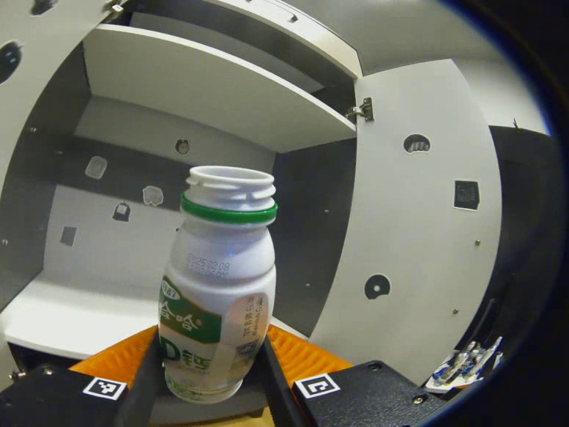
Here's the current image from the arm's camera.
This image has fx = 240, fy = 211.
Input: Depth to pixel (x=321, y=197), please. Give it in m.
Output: It's about 0.473 meters away.
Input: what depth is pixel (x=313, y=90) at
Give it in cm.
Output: About 52.6 centimeters from the camera.
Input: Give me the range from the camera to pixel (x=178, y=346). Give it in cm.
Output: Estimated at 8.3 centimeters.
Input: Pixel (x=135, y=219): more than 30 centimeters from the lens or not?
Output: yes
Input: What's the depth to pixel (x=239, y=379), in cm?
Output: Depth: 10.7 centimeters.
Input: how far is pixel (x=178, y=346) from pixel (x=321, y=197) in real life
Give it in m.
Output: Estimated: 0.422 meters.
